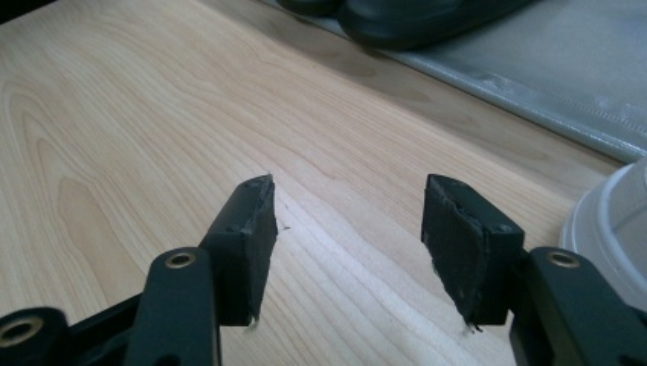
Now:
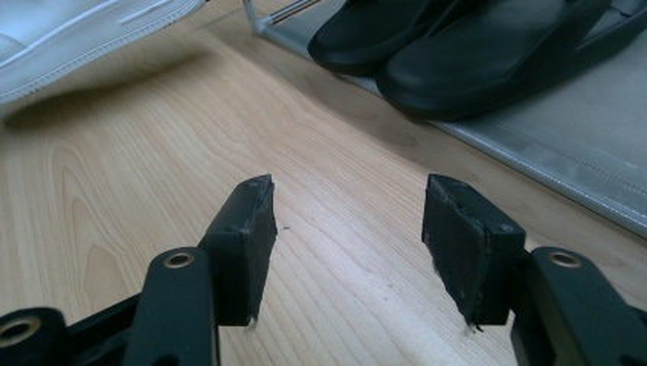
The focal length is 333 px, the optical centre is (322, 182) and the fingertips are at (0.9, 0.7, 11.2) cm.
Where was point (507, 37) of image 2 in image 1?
out of view
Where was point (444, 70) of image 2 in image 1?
[399, 3]
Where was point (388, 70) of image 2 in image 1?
[348, 5]
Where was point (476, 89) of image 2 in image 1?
[428, 17]
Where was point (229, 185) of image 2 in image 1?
[198, 117]
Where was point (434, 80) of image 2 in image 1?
[389, 12]
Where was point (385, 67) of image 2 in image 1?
[344, 4]
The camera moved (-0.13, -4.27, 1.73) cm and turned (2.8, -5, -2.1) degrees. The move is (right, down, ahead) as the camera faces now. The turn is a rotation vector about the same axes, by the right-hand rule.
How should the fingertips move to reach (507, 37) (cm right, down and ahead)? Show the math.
Same point in image 1: out of view, so can't triangulate
Estimated depth ≈ 24.8 cm
Right of the camera ≈ 13.9 cm
Down from the camera ≈ -11.0 cm
Offset = (right, down, depth) - fingertips = (13.9, -11.0, 24.8) - (0.9, 0.7, 11.2) = (13.0, -11.7, 13.6) cm
Between the fingers? no
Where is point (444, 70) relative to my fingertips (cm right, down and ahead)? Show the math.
Same point in image 1: (399, 3)
Lens distortion: small
With the camera's turn undone = (399, 3) rotated by (-2.8, 5, 2.1) degrees = (434, 23)
Disparity in y = 23 - 70 = -47 px
Pixels from centre = 23 - 182 = -159 px
Depth = (focal length · move down - pixels from centre · move ahead) / disparity = (333 · (-4.27) - (-159) · 1.73) / (-47) = (-1421.91 - (-275.07)) / (-47) = -1146.84 / (-47) = 24.4 cm
Right of the camera = (x - centre x) · depth / focal length = (444 - 322) · 24.4 / 333 = 8.9 cm
Down from the camera = (y - centre y) · depth / focal length = (70 - 182) · 24.4 / 333 = -8.2 cm
Offset = (right, down, depth) - fingertips = (8.9, -8.2, 24.4) - (0.9, 0.7, 11.2) = (8.0, -8.9, 13.2) cm
Between the fingers? no
